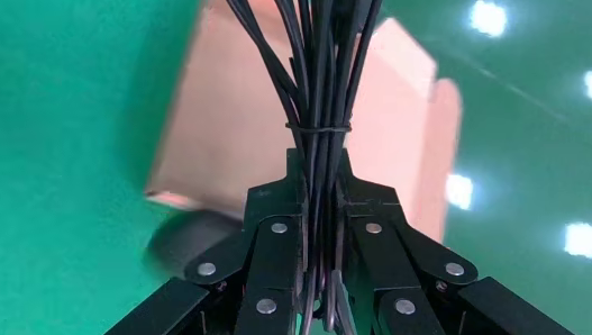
The spot at column 161, row 75 appears at a camera distance of 46.6 cm.
Depth comparison of the spot at column 485, row 204 and the spot at column 81, row 237: the farther is the spot at column 485, row 204.
From where the picture was taken, the spot at column 533, row 156 is about 73.3 cm away.
The Euclidean distance from the spot at column 88, row 199 to the spot at column 161, row 75 measures 13.3 cm.
Between the spot at column 438, row 56 and the spot at column 107, row 12, the lens is nearest to the spot at column 107, row 12.
Looking through the camera, the spot at column 88, row 199 is about 42.7 cm away.
